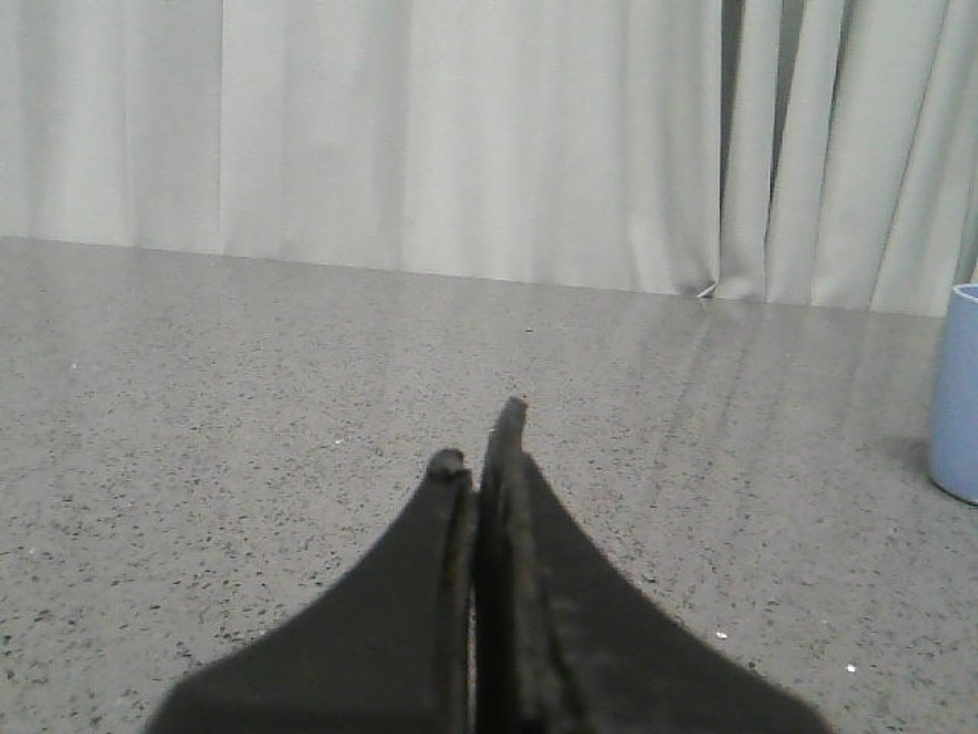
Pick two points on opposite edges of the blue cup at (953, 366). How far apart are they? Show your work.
Physical span: about 10.8 cm
Edges: (953, 288), (953, 494)
Apparent span = 494 - 288 = 206 px
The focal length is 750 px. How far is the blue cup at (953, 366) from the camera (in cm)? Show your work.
Depth = focal length * physical span / apparent span = 750 * 10.8 / 206 = 39.3 cm
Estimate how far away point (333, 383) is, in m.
0.47
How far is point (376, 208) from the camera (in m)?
0.77
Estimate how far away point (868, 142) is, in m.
0.78
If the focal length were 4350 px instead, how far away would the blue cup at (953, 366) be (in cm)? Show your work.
Depth = focal length * physical span / apparent span = 4350 * 10.8 / 206 = 228.1 cm
